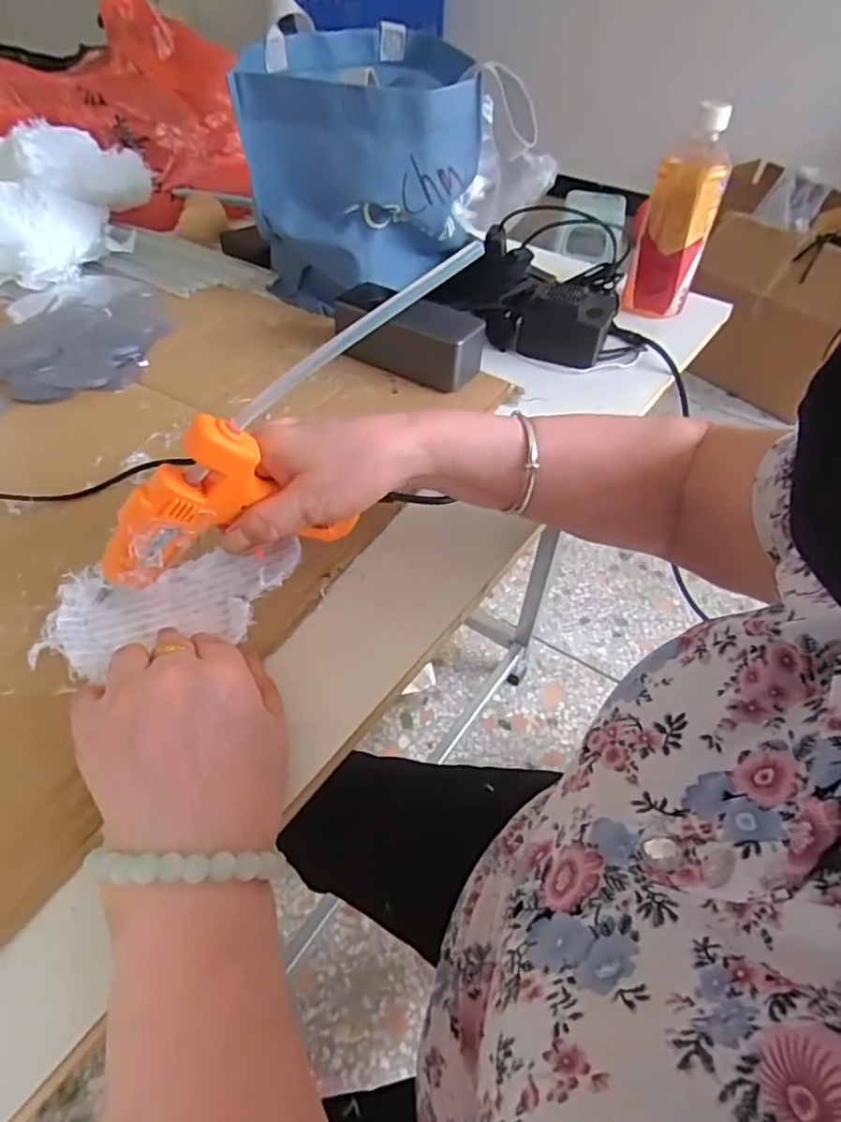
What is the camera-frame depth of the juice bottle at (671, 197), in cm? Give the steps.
Edge pixels: (719, 102), (641, 316)
Physical size across the line of sight ≈ 22.9 cm
Size in pixels = √((719 − 641)² + (316 − 102)²) = 228 px
Focal length ≈ 620 px
Distance = focal length × physical size ÷ size in pixels = 620 × 22.9 ÷ 228 = 62.3 cm
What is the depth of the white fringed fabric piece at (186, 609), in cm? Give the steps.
Edge pixels: (29, 663), (299, 541)
Physical size across the line of sight ≈ 17.4 cm
Size in pixels = √((299 − 29)² + (663 − 541)²) = 296 px
Distance = focal length × physical size ÷ size in pixels = 620 × 17.4 ÷ 296 = 36.4 cm
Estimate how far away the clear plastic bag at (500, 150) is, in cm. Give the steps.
Edge pixels: (494, 61), (480, 238)
Physical size across the line of sight ≈ 21.5 cm
Size in pixels = √((494 − 480)² + (238 − 61)²) = 178 px
Distance = focal length × physical size ÷ size in pixels = 620 × 21.5 ÷ 178 = 74.9 cm
